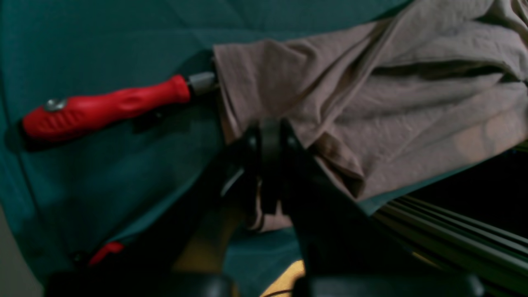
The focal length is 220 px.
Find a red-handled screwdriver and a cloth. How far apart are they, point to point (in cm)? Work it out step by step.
Red-handled screwdriver: pixel (72, 116), depth: about 11.3 cm
Cloth: pixel (397, 90), depth: about 21.1 cm
Difference in the image plane: about 22.5 cm
Depth difference = 21.1 - 11.3 = 9.8 cm
Distance = sqrt(difference in the image plane^2 + depth difference^2) = sqrt(22.5^2 + 9.8^2) = 24.5 cm
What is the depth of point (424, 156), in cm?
23.9
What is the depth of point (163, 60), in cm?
13.6
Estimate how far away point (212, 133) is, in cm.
15.5
